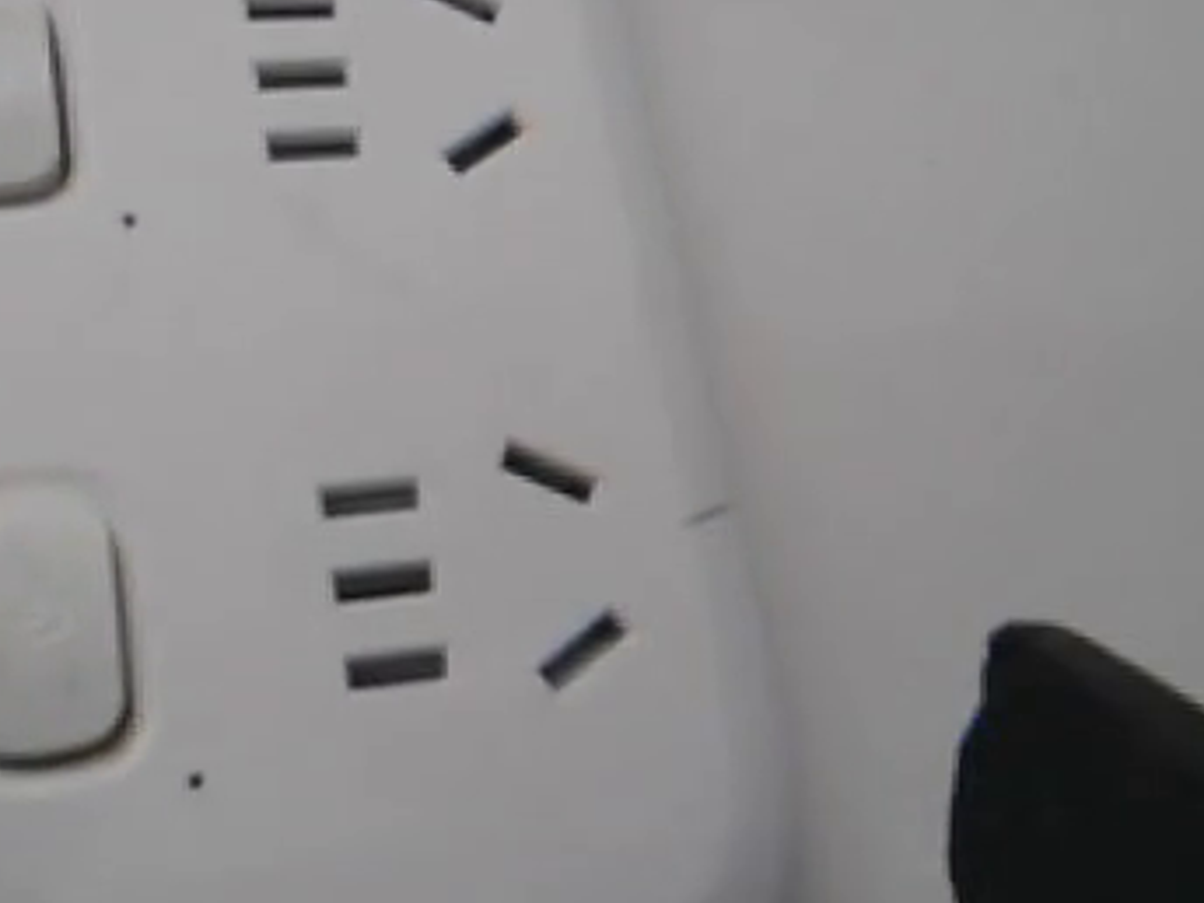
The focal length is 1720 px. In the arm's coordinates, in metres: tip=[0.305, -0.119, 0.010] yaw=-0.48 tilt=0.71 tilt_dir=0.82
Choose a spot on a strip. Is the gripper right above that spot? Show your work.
Strip: at (292, 295)
Going straight down, the gripper lands at: (409, 815)
Error right in the picture ≈ -0.010 m
Error up in the picture ≈ 0.038 m
Picture right, in the arm's axes = (cos(yaw), sin(yaw)) = (cos(-0.48), sin(-0.48)) = (0.887, -0.462)
Picture up, in the arm's axes = (-sin(yaw), cos(yaw)) = (0.462, 0.887)
Move = error right · picture right + error up · picture up = -0.010 · (0.887, -0.462) + 0.038 · (0.462, 0.887) = (0.009, 0.038) m
Goal = tip + move = (0.305, -0.119) + (0.009, 0.038) = (0.314, -0.081) m
Distance to move = √(0.009² + 0.038²) = 0.039 m
Lined up (within 0.02 m)? 0.039 ≥ 0.02, so no
